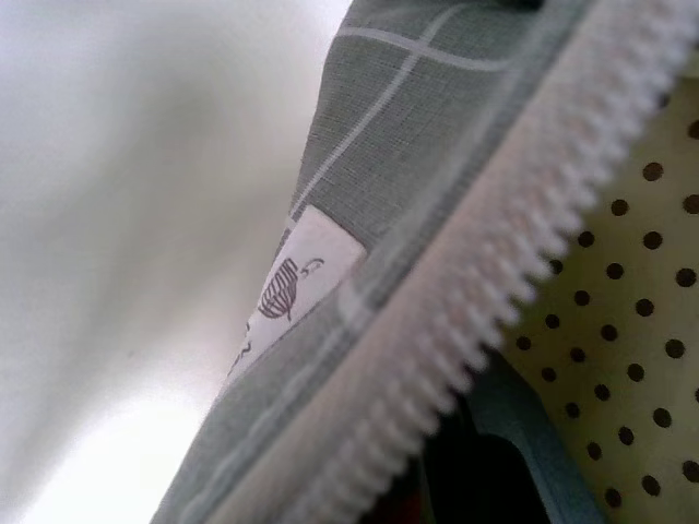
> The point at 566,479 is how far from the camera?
0.058 meters.
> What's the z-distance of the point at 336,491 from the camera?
0.053 meters.
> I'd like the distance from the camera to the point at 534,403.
0.068 meters.
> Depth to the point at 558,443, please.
0.062 meters.
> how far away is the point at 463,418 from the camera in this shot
0.063 meters.
